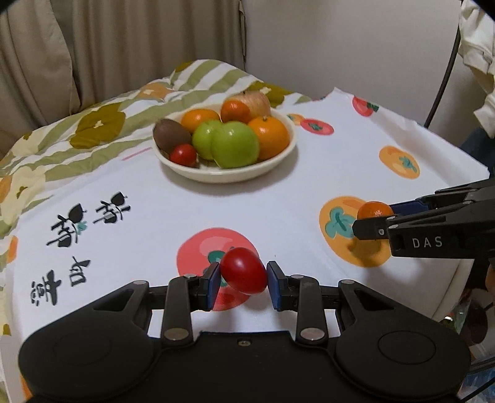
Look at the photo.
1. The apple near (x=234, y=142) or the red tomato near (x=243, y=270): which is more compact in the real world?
the red tomato
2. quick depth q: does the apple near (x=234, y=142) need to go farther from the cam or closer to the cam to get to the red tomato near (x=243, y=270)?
closer
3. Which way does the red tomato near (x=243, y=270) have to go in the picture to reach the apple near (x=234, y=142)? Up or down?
up
